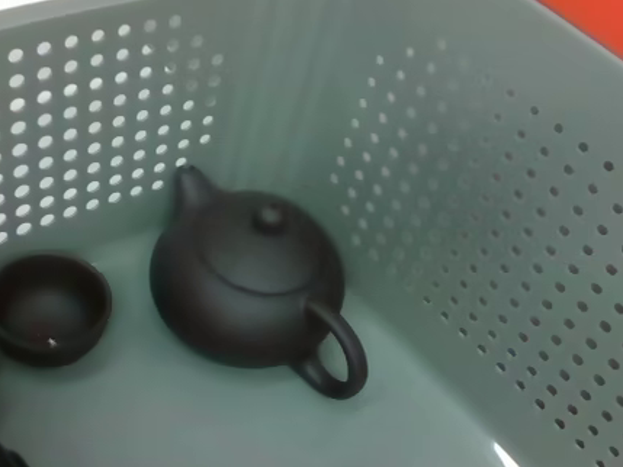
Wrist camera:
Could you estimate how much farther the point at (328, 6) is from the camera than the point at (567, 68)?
4.9 cm

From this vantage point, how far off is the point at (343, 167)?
37.9 cm

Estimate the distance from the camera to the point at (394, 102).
34.5 cm

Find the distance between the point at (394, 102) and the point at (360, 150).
3.0 cm

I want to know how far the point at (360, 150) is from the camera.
36.7 cm

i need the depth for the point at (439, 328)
37.3 cm

